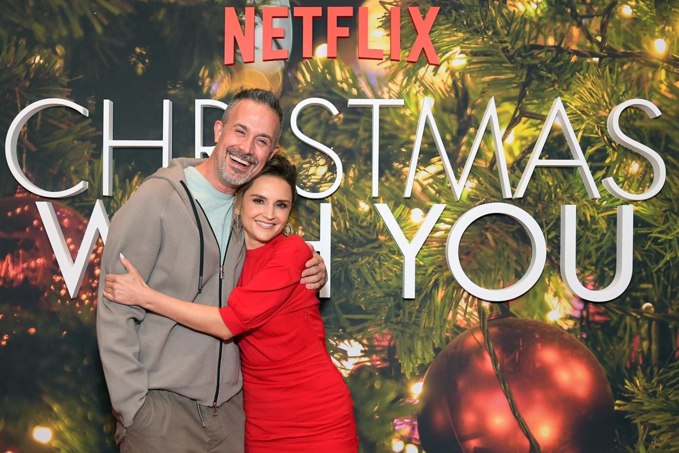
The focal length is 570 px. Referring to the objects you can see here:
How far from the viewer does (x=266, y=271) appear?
171cm

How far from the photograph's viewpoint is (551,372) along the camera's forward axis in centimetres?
227

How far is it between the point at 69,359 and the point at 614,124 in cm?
236

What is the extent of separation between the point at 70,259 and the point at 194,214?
846 mm

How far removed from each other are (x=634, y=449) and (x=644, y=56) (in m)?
1.57

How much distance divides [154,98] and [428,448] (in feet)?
5.89

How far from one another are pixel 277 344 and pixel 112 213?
989mm

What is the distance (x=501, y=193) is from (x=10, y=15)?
2119mm

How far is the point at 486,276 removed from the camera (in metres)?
2.28

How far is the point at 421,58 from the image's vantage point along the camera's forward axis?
2285 mm

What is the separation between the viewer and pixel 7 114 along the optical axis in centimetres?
231

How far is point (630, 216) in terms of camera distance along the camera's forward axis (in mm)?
2230

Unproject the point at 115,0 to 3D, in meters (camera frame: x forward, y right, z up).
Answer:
(2.29, -0.91, 0.91)

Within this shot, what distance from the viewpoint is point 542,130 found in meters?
2.23

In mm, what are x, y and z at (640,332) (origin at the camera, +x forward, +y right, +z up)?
(2271, 1209, -425)

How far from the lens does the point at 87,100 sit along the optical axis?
2299 millimetres

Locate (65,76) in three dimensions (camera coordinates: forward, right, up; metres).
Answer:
(2.30, -1.11, 0.61)

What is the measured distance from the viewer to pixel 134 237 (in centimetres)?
160
